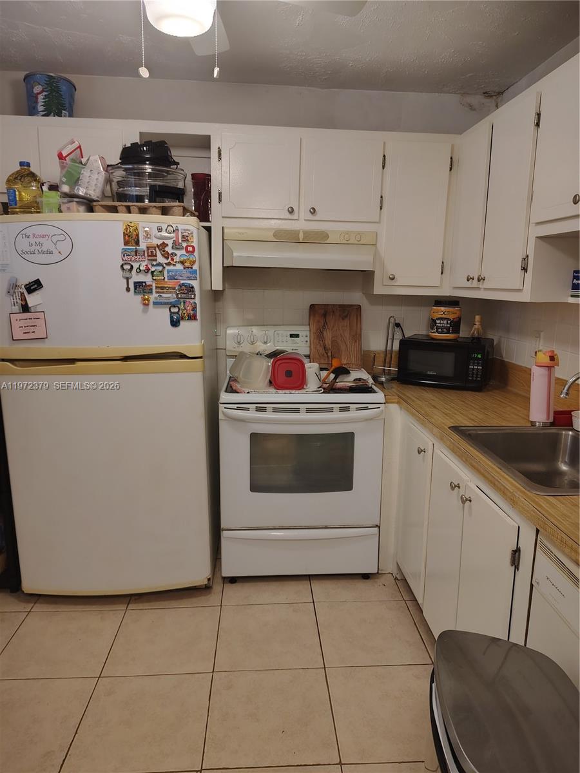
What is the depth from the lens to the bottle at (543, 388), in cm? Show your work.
Edges: (547, 349), (539, 426)
True span parallel to the image plane ~ 29.3 cm
Span in pixels = sqrt((547 - 539)**2 + (426 - 349)**2) = 77 px
Focal length ~ 540 px
Depth = focal length * true span / span in pixels = 540 * 29.3 / 77 = 205.5 cm
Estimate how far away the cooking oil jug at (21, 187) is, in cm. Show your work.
Edges: (23, 160), (23, 213)
True span parallel to the image plane ~ 21.8 cm
Span in pixels = 213 - 160 = 53 px
Depth = focal length * true span / span in pixels = 540 * 21.8 / 53 = 222.1 cm
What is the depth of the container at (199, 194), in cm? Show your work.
Edges: (201, 172), (202, 222)
True span parallel to the image plane ~ 25.0 cm
Span in pixels = sqrt((202 - 201)**2 + (222 - 172)**2) = 50 px
Depth = focal length * true span / span in pixels = 540 * 25.0 / 50 = 270.0 cm
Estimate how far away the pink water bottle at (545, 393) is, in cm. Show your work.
Edges: (546, 350), (539, 426)
True span parallel to the image plane ~ 29.1 cm
Span in pixels = sqrt((546 - 539)**2 + (426 - 350)**2) = 76 px
Depth = focal length * true span / span in pixels = 540 * 29.1 / 76 = 206.8 cm
